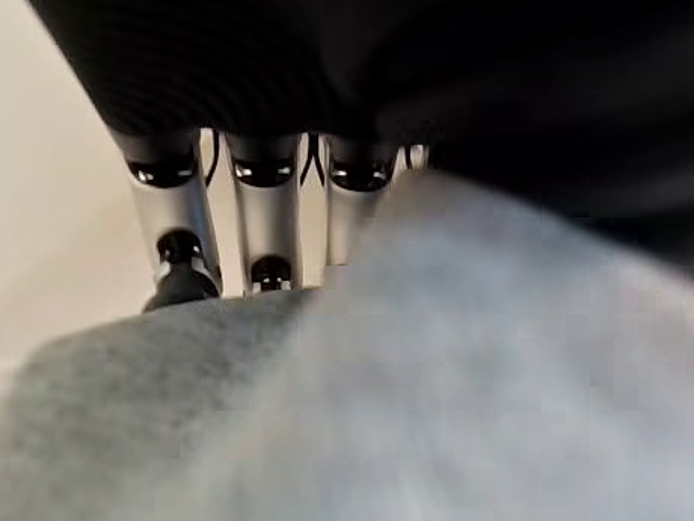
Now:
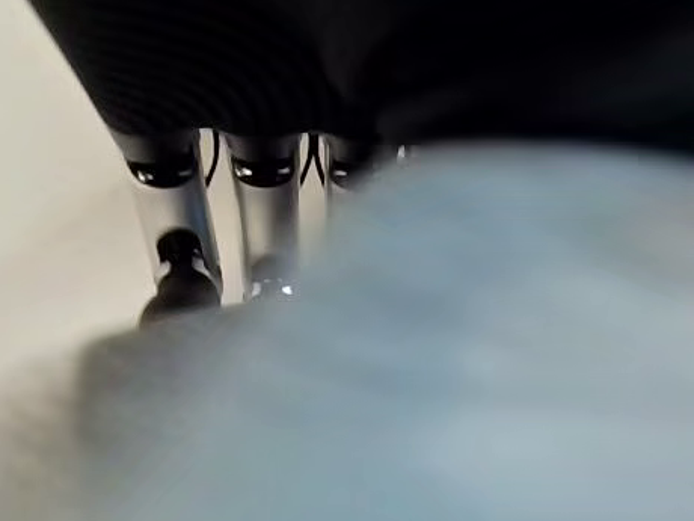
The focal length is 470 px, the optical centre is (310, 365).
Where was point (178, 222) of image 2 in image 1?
on the gripper
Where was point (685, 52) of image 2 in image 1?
on the gripper
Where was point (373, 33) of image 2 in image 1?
on the gripper
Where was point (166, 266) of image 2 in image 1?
on the gripper
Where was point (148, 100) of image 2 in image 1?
on the gripper
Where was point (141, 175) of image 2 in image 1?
on the gripper
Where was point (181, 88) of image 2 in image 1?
on the gripper
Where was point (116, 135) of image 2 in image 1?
on the gripper
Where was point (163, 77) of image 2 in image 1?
on the gripper
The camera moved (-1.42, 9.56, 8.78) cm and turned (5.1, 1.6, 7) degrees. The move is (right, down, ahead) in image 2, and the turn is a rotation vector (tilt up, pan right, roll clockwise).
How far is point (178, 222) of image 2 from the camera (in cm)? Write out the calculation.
In image 1: it moves with the camera, so can't triangulate
Depth ≈ 13.7 cm
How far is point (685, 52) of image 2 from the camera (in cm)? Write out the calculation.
In image 1: it moves with the camera, so can't triangulate
Depth ≈ 6.9 cm
